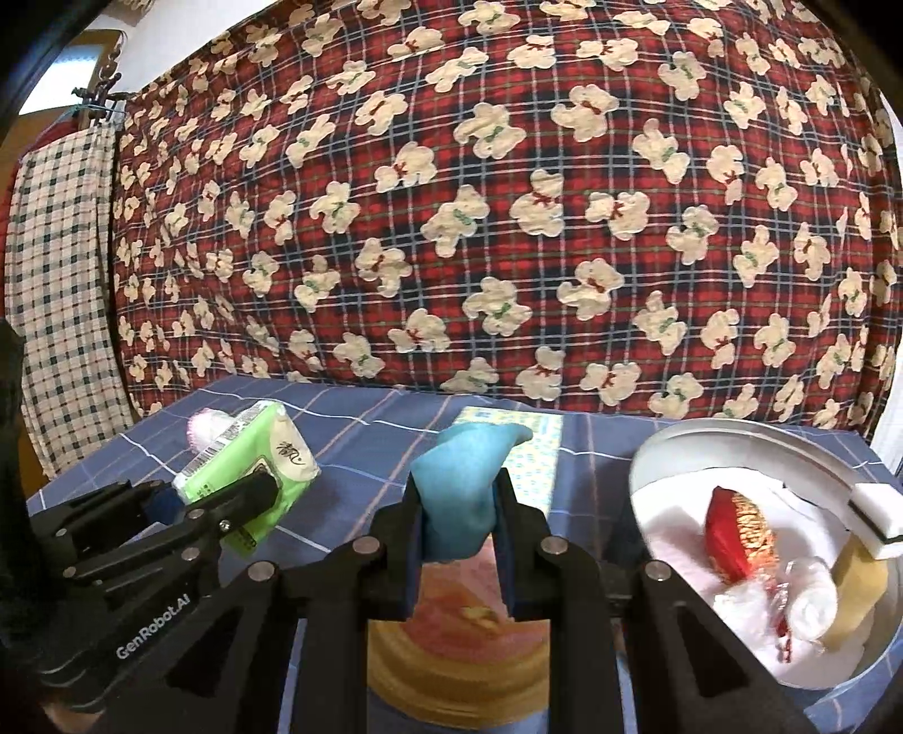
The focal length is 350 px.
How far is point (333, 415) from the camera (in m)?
0.41
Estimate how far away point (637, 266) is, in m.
0.33
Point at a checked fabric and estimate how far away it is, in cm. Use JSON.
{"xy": [571, 205], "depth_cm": 31.9}
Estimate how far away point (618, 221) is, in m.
0.31
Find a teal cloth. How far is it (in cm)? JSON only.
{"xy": [456, 475], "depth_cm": 9.5}
